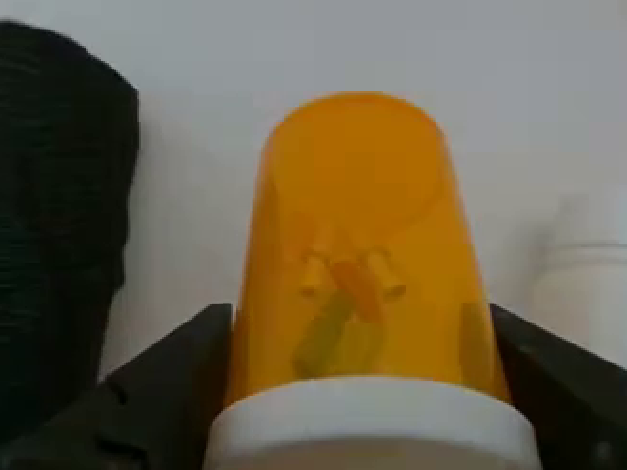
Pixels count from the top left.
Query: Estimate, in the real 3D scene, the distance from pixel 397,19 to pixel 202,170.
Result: 0.079 m
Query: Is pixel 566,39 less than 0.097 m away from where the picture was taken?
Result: Nope
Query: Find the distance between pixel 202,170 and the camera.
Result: 0.177 m
